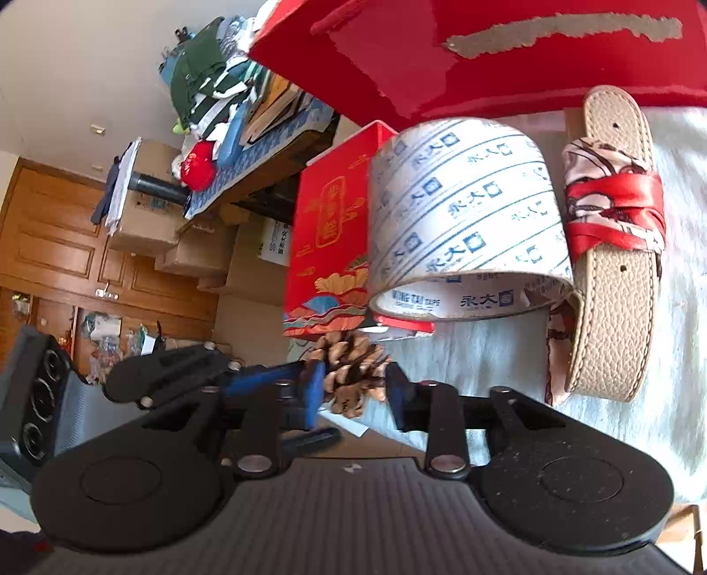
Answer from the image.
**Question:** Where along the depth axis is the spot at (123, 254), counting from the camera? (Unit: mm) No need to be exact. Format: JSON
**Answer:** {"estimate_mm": 1815}

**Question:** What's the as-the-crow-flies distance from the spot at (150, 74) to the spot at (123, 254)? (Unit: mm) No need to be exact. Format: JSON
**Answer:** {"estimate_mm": 1479}

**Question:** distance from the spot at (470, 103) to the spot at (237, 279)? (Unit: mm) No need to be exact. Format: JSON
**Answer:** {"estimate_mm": 1140}

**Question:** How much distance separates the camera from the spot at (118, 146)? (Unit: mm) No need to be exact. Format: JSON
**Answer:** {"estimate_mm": 1216}

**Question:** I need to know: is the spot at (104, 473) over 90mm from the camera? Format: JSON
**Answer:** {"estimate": false}

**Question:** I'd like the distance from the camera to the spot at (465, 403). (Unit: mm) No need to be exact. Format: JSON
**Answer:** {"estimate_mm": 83}

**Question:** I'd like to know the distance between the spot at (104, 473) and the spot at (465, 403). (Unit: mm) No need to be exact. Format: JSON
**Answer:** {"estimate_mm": 89}

